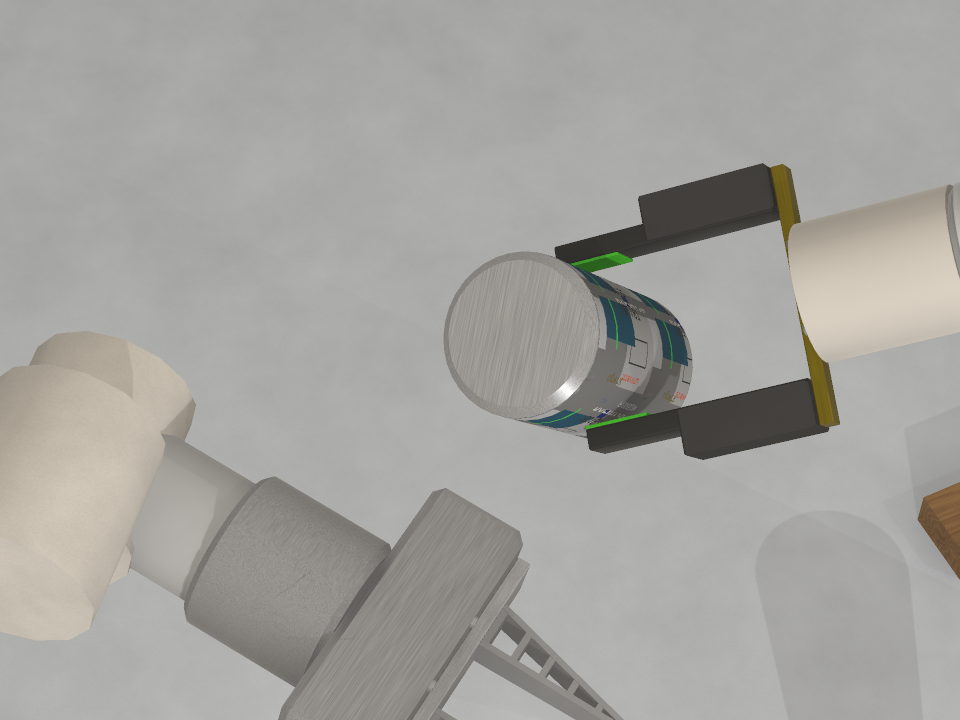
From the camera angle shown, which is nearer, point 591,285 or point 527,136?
point 591,285

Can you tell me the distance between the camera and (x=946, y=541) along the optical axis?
1317mm

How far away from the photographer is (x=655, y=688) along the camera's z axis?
1.277m

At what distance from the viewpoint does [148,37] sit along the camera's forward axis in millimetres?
1542

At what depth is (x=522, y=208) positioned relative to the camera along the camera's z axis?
146.5 cm

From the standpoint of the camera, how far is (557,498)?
4.414 ft

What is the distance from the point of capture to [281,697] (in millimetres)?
1272

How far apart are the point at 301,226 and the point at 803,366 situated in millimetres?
295

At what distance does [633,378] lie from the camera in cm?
103.3

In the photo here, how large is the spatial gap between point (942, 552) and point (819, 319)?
371 millimetres

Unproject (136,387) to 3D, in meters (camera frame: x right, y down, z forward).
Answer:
(-0.138, 0.011, 1.029)

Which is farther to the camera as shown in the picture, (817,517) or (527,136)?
(527,136)

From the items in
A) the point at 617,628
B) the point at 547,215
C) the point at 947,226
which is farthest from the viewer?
the point at 547,215

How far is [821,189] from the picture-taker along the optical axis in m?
1.477

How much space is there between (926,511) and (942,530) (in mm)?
15

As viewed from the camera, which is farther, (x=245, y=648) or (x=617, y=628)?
(x=617, y=628)

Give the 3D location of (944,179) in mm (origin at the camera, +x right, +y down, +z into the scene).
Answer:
(269, -105, 1483)

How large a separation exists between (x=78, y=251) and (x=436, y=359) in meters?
0.216

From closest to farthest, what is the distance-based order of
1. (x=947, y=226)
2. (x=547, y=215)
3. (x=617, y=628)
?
(x=947, y=226)
(x=617, y=628)
(x=547, y=215)

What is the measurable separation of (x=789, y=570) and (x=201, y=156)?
42.7cm

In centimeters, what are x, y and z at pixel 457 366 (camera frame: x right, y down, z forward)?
(-0.9, 0.3, 100.8)

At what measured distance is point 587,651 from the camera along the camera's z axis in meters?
1.290

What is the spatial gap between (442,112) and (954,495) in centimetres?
39.1
